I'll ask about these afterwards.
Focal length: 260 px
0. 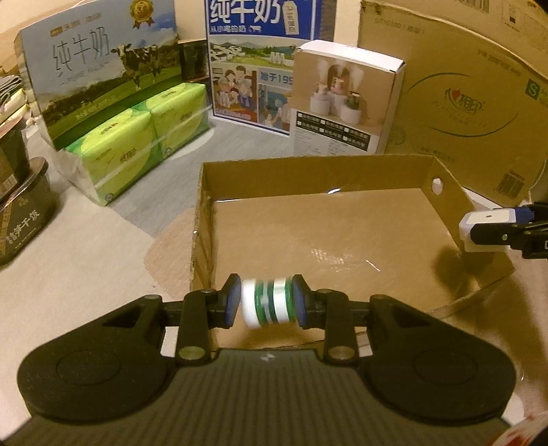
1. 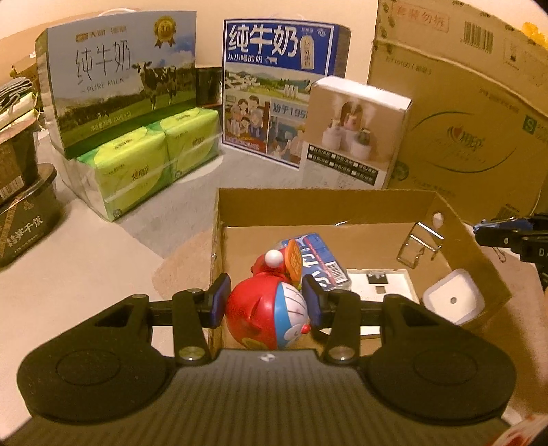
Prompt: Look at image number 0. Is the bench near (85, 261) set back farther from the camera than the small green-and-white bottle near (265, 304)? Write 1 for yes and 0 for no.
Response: 1

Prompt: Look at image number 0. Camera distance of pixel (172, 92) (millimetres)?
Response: About 388mm.

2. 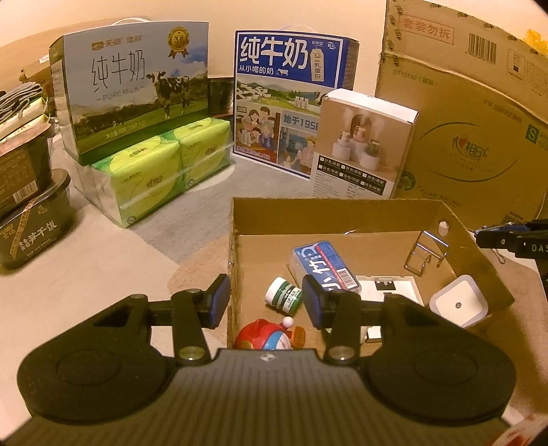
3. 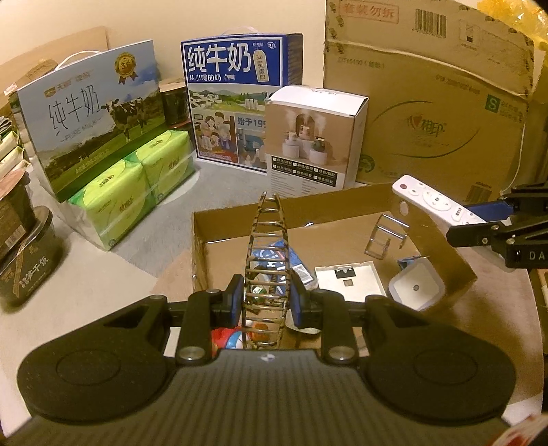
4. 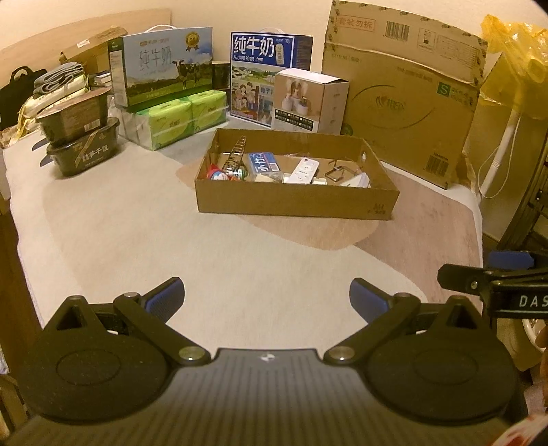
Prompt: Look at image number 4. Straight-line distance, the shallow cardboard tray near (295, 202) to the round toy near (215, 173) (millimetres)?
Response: About 132mm.

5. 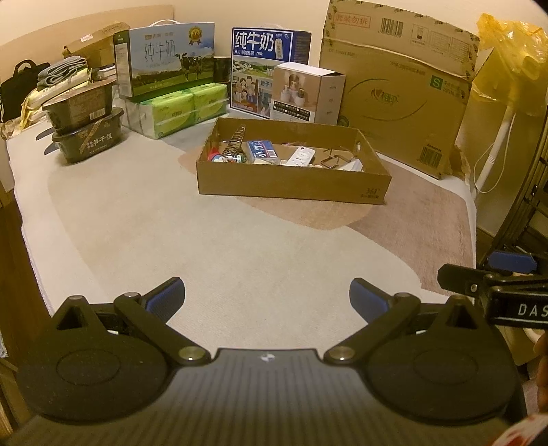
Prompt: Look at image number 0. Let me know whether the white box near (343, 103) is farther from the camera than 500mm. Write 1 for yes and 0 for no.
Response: 0

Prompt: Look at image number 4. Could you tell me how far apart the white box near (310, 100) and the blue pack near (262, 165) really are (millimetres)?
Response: About 186mm.

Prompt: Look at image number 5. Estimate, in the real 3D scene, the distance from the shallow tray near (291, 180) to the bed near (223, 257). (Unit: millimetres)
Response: About 168mm.

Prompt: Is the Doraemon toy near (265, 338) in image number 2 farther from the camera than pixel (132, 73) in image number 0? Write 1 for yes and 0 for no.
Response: 0

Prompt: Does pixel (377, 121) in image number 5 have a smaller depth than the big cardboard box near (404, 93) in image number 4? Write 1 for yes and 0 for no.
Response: 0

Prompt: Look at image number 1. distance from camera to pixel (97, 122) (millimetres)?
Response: About 296mm.

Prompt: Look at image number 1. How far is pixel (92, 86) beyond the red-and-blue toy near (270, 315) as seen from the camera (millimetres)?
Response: About 151mm.

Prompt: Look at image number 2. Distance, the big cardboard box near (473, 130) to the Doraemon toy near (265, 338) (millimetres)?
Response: About 445mm.

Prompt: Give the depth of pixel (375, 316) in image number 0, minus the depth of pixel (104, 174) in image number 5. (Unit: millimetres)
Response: -381mm.

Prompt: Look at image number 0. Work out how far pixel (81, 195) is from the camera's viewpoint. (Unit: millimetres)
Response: About 347mm.

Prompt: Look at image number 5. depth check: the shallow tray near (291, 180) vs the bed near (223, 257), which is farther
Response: The shallow tray.

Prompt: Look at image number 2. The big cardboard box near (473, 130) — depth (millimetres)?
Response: About 311mm.

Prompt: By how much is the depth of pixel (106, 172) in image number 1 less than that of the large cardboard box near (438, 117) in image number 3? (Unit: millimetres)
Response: 57mm.

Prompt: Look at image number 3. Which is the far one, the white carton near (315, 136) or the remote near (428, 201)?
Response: The white carton.

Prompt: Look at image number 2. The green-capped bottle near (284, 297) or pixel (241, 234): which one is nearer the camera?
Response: The green-capped bottle near (284, 297).

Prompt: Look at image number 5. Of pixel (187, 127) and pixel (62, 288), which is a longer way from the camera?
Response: Pixel (187, 127).

